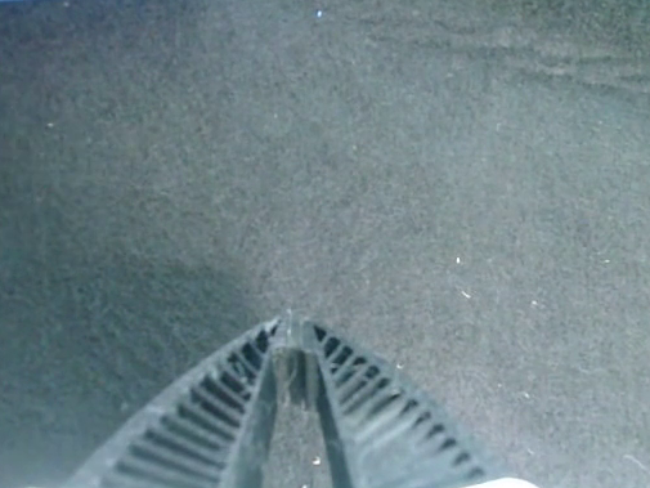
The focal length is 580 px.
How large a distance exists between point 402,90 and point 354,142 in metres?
0.022

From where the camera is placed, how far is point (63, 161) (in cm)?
14.7

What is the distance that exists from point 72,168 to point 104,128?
13mm

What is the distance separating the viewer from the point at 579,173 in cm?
17.5

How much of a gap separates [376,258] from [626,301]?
0.253ft

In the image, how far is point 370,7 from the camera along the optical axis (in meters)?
0.173

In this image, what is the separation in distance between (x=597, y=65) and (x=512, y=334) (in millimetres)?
93

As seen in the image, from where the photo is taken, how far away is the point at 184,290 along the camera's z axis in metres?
0.146

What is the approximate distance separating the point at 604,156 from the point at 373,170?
0.075 metres

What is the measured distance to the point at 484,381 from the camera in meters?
0.155

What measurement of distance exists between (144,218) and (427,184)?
7.7 centimetres

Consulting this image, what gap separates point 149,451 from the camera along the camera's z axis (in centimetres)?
8.8

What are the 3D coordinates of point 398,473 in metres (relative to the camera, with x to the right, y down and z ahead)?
(0.011, 0.034, 0.086)

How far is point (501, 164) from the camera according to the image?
17.0 centimetres

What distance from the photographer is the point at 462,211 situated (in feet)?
0.540

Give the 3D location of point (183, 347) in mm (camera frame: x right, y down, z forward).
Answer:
(-35, 25, 143)

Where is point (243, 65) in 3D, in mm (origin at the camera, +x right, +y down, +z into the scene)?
(-22, -49, 162)

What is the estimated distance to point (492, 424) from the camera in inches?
6.03
